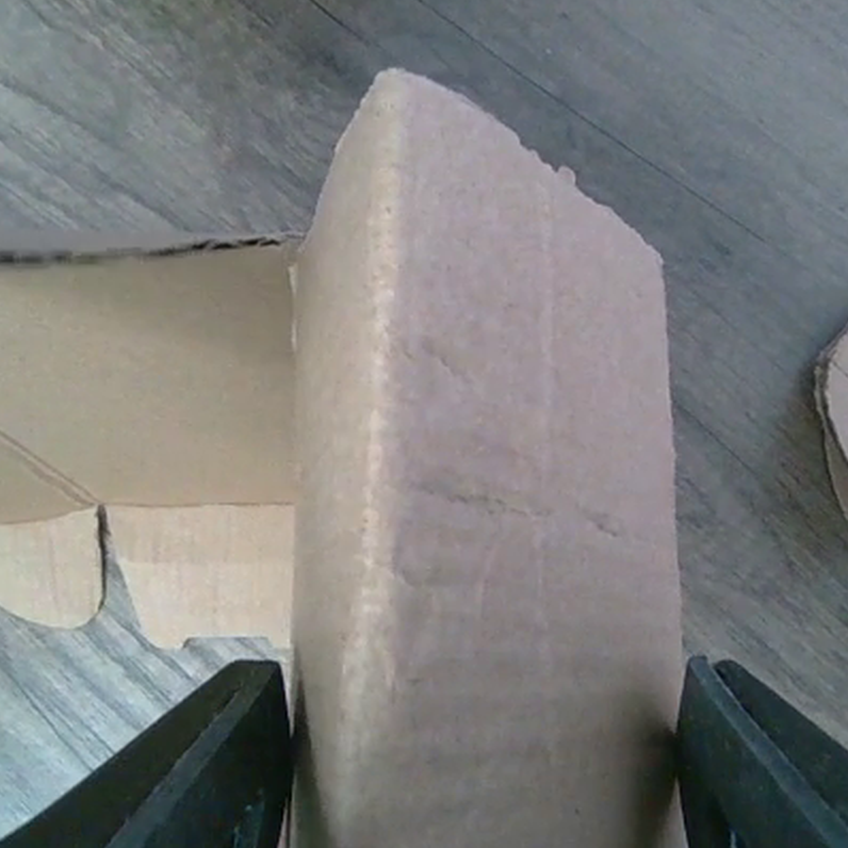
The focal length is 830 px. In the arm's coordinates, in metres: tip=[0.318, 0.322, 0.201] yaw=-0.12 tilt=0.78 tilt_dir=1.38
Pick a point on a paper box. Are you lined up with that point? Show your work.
Paper box: pixel (390, 457)
Where the gripper would land if lowered straight down: (482, 709)
Offset right in the picture ≈ -0.010 m
Offset up in the picture ≈ 0.020 m
Picture right, in the arm's axes = (cos(yaw), sin(yaw)) = (cos(-0.12), sin(-0.12)) = (0.993, -0.120)
Picture up, in the arm's axes = (-sin(yaw), cos(yaw)) = (0.120, 0.993)
Move = offset right × picture right + offset up × picture up = -0.010 × (0.993, -0.120) + 0.020 × (0.120, 0.993) = (-0.008, 0.021) m
Goal = tip + move = (0.318, 0.322) + (-0.008, 0.021) = (0.310, 0.343) m
Length of the move = √((-0.008)² + 0.021²) = 0.022 m
Lined up (within 0.02 m)? 0.022 ≥ 0.02, so no
